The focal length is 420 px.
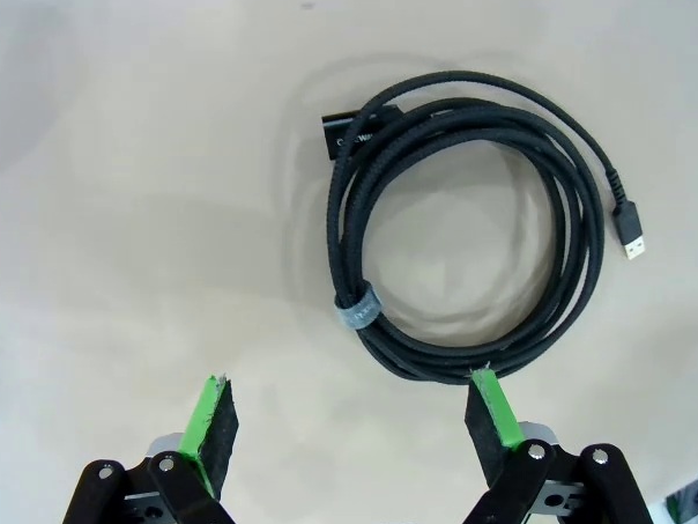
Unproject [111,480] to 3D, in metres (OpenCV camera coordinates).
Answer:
(-0.059, 0.053, 0.081)

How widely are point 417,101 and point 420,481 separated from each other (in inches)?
8.31

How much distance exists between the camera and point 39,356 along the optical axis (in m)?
0.183

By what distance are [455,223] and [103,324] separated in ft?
0.577

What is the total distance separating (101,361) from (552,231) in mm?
238

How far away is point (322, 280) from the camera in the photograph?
0.185 metres

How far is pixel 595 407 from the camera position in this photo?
0.228m

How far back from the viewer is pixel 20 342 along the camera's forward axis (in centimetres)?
17.9

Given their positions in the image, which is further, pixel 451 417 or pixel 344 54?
pixel 451 417

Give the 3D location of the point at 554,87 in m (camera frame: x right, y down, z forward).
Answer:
(0.095, -0.082, 0.168)

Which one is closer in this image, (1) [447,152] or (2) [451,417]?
(1) [447,152]

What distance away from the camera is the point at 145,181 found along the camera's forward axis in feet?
0.540

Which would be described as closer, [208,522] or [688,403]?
[208,522]

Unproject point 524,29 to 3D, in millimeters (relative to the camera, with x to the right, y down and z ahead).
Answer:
(79, -106, 159)

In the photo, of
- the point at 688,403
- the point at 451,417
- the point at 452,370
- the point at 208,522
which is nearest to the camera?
the point at 208,522

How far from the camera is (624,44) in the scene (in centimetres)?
16.3

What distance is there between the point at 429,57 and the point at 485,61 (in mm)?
26

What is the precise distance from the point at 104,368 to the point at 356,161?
0.537 ft

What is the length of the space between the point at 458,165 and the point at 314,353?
10.8 cm

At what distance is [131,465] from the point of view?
209 mm

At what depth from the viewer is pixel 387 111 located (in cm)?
15.3

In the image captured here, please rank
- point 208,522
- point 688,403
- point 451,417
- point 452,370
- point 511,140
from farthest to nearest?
point 688,403 > point 451,417 > point 452,370 > point 511,140 > point 208,522

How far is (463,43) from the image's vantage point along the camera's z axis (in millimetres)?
160
